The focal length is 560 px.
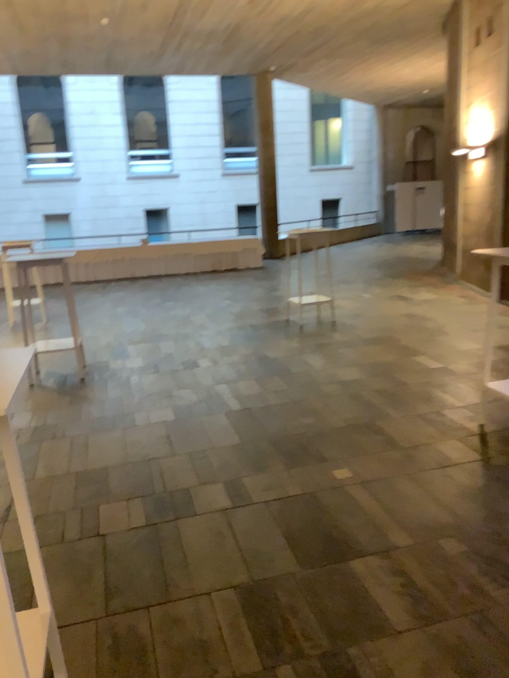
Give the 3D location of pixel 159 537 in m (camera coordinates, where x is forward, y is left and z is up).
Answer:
(2.69, 0.45, -0.99)

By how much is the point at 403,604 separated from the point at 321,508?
0.75m

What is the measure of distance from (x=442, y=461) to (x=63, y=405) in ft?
9.47

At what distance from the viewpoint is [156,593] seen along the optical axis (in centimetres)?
231

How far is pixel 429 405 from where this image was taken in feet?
13.5

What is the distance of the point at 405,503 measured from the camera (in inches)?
113

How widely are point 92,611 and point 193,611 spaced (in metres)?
0.40

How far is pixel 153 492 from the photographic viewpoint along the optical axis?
10.2 ft

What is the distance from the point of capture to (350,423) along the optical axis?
3.90m

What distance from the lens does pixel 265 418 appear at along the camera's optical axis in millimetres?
4059

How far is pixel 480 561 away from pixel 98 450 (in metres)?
2.37

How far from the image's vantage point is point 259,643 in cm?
203

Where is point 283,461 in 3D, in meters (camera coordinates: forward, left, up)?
(3.42, -0.18, -0.79)

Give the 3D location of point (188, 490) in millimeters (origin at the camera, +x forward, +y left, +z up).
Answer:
(3133, 364, -885)

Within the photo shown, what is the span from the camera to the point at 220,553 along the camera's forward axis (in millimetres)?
2547

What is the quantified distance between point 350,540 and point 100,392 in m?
2.79

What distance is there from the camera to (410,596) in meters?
2.22
